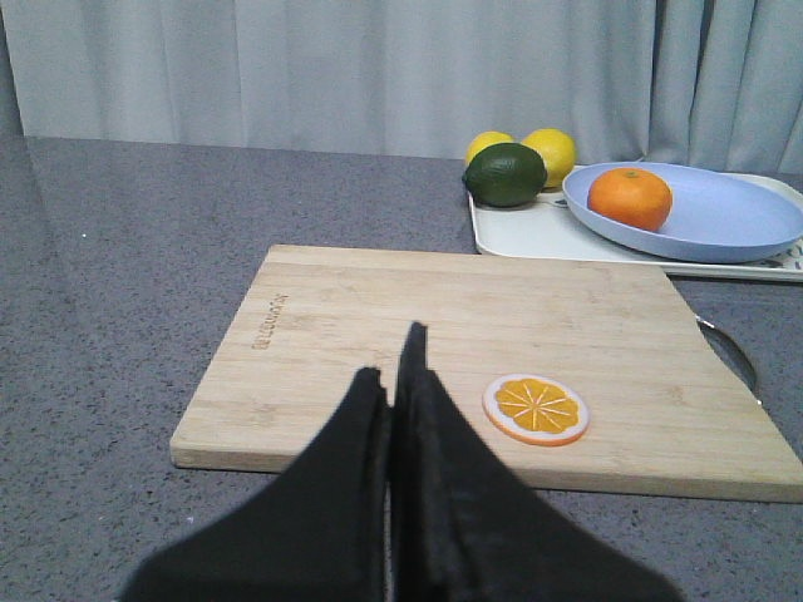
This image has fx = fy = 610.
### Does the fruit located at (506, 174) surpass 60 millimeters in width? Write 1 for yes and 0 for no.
1

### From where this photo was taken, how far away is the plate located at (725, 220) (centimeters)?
roughly 65.1 centimeters

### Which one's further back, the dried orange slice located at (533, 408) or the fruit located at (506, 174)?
the fruit

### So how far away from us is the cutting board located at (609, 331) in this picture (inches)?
roughly 16.7 inches

